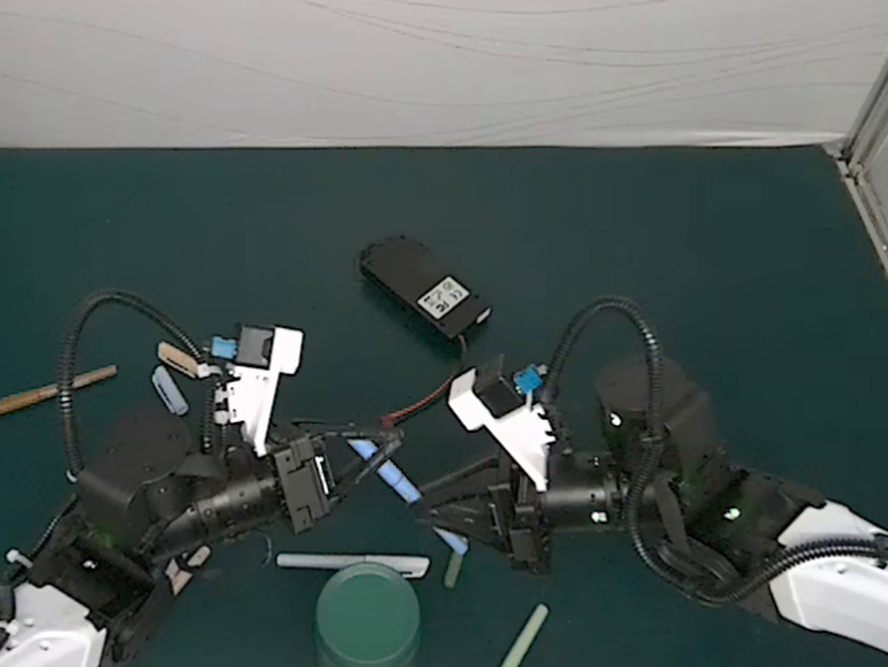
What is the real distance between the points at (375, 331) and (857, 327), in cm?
53.2
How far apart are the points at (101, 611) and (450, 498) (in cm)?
25.7
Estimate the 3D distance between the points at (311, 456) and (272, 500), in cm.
4.0
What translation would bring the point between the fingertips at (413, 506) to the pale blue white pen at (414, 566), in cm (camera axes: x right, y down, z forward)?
0.9, 9.2, 14.0
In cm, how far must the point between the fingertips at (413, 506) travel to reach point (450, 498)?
4.2
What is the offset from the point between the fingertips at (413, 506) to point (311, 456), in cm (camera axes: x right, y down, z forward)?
-7.5, -5.1, -5.8
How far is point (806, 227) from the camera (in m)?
1.191
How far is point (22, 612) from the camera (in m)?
0.581
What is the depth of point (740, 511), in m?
0.629
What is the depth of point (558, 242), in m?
1.134
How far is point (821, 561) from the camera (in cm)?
56.2
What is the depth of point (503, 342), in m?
1.070
